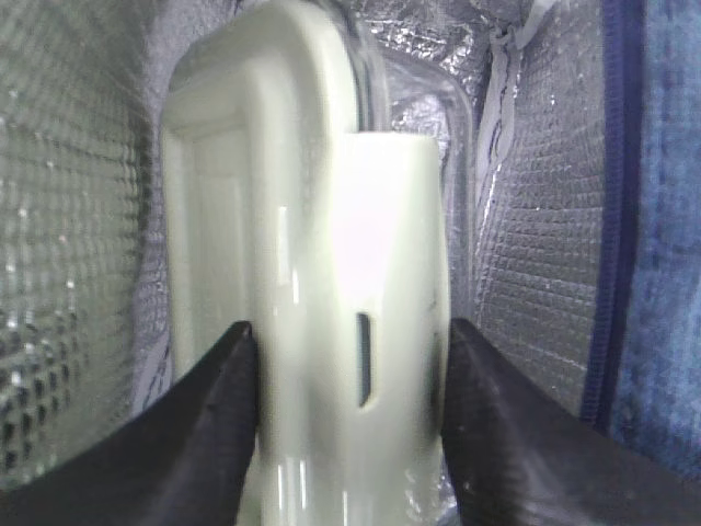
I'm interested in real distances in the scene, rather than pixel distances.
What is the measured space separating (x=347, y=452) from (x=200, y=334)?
0.059 meters

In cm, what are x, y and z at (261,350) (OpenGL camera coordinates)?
(-1.8, -2.1, -10.3)

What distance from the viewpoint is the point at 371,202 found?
0.089m

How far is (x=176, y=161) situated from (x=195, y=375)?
0.065m

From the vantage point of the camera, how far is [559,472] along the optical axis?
6.5 cm

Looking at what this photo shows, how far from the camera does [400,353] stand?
92 mm

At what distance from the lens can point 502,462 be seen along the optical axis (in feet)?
0.251

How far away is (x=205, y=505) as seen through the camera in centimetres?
7.5

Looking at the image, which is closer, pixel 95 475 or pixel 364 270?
pixel 95 475

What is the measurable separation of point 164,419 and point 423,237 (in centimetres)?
5.0

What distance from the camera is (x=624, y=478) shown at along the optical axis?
0.064m

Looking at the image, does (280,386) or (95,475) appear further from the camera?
(280,386)

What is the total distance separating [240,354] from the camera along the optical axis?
3.88 inches

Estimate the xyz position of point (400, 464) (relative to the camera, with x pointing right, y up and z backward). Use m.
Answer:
(0.008, -0.040, -0.097)

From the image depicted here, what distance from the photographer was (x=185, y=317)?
144 mm

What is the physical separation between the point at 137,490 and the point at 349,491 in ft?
0.144

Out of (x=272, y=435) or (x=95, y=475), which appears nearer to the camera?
(x=95, y=475)
